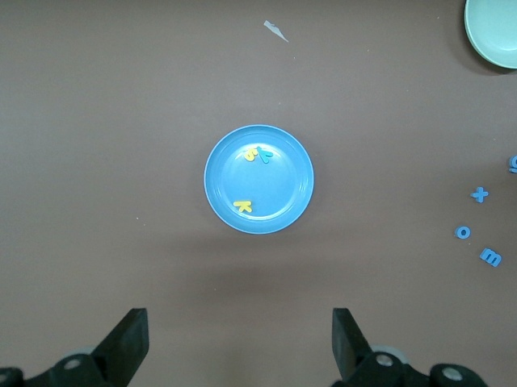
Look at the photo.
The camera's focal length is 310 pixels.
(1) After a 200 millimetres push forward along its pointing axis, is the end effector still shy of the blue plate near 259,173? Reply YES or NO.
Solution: YES
